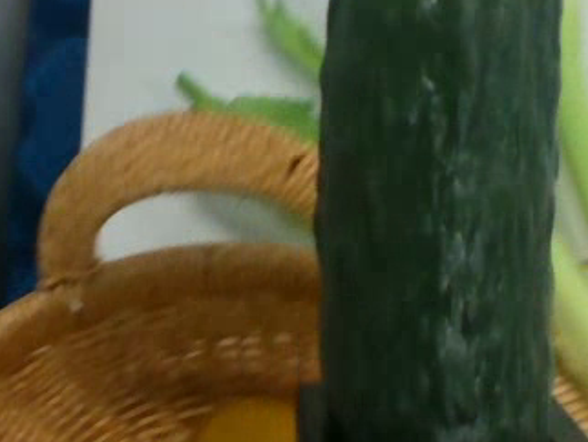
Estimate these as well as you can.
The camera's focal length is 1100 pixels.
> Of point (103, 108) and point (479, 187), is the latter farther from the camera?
no
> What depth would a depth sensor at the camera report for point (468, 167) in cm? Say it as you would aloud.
thirteen centimetres
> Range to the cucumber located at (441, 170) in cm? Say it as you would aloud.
thirteen centimetres
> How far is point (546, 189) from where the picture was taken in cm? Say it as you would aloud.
fourteen centimetres
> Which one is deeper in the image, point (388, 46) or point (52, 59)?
point (52, 59)
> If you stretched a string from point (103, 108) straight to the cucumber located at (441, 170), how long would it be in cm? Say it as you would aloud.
thirty-eight centimetres
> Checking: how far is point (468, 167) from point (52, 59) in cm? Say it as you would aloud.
fifty-seven centimetres
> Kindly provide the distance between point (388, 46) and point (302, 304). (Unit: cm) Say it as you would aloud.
twenty-three centimetres
